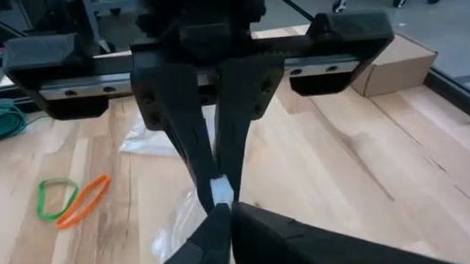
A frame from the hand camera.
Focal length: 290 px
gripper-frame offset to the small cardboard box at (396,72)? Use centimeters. 27.4 cm right, 3.2 cm up and 34.7 cm forward
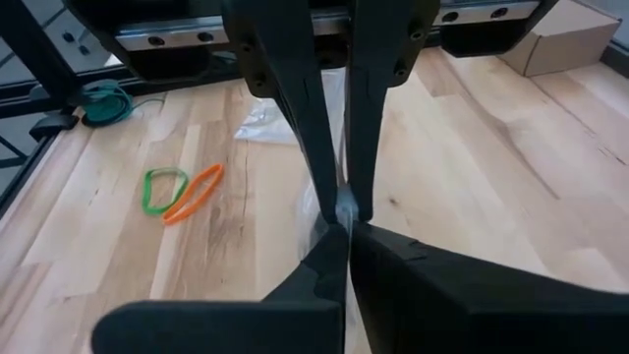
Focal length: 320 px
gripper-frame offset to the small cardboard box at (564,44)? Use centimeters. 28.8 cm right, 7.3 cm up and 31.6 cm forward
